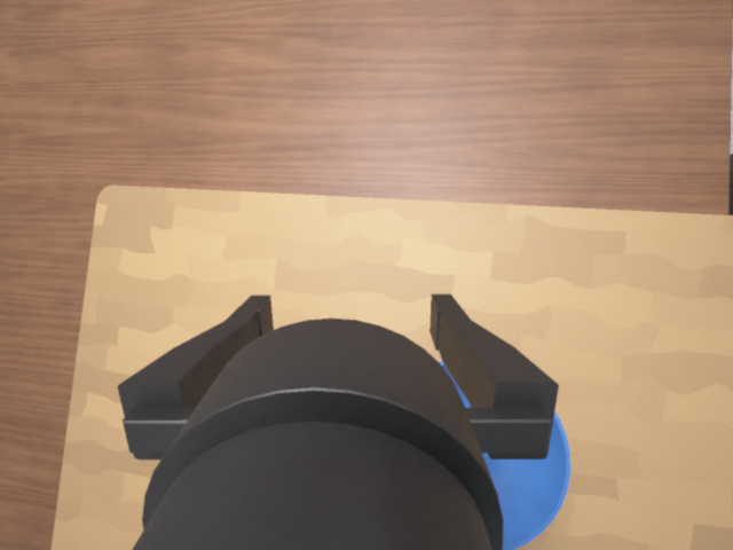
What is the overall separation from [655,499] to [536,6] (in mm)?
422

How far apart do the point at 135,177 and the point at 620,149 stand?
0.46 meters

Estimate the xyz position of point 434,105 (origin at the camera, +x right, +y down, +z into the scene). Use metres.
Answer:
(0.062, -0.154, 0.352)

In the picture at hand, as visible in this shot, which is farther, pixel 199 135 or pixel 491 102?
pixel 199 135

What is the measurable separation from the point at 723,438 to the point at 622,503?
9.1 cm

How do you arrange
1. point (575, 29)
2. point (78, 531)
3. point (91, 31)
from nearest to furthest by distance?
point (575, 29) < point (78, 531) < point (91, 31)

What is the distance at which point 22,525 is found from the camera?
0.39 meters

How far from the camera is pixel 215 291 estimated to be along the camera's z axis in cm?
37.2

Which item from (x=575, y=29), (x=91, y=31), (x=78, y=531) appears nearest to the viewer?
(x=575, y=29)

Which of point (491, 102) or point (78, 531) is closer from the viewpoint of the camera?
point (491, 102)

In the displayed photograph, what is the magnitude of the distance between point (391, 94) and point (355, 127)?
0.04 meters

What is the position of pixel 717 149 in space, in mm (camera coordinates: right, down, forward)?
(284, -101, 312)

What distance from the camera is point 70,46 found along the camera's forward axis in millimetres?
421

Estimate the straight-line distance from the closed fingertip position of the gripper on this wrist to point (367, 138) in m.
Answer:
0.24

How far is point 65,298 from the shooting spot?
400 mm

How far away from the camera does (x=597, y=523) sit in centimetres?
30.6

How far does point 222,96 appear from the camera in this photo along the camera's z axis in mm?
387

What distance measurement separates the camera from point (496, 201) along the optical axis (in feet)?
1.11

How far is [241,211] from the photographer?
1.226 feet

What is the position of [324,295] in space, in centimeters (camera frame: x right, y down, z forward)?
(-3.8, 1.8, 35.5)

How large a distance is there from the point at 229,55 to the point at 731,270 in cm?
48.5

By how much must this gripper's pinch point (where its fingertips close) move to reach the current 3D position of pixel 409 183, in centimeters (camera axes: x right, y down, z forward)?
(4.6, -10.0, 17.6)

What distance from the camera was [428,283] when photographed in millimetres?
340

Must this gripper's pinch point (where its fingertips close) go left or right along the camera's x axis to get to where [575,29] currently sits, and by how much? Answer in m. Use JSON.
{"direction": "right", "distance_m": 0.189}

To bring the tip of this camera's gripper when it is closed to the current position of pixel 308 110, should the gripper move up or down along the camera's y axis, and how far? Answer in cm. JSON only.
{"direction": "up", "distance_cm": 17.6}

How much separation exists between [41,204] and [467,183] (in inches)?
17.45
